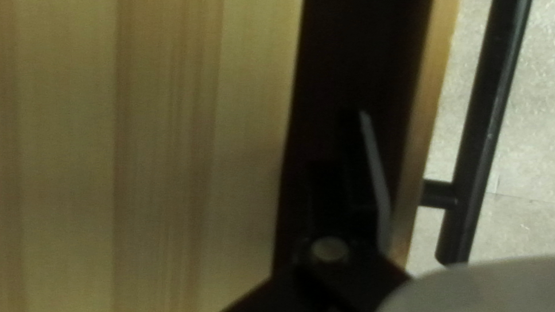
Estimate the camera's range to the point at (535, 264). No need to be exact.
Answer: That's 8 cm.
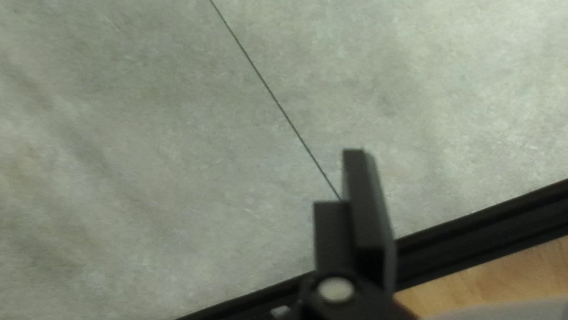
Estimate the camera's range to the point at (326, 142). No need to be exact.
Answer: That's 29 cm.
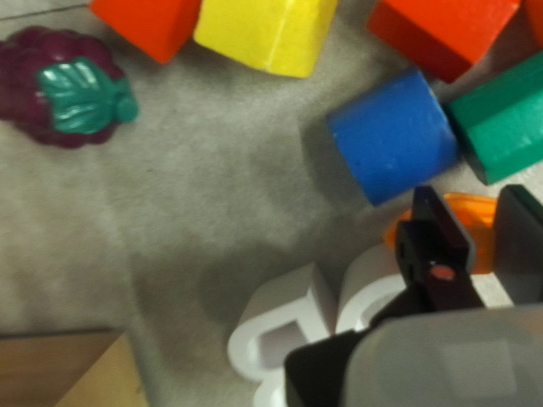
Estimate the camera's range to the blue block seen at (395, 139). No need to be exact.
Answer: That's 16 cm.
